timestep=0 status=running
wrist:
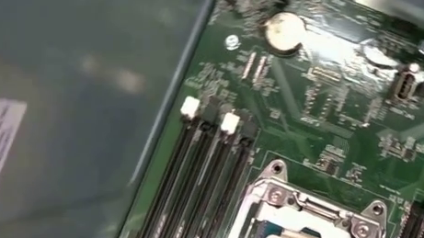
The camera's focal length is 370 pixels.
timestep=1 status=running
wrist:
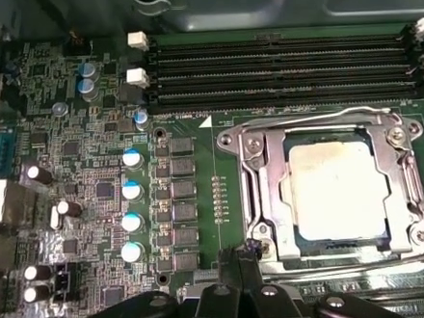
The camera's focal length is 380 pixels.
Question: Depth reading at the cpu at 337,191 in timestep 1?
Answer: 174 mm.

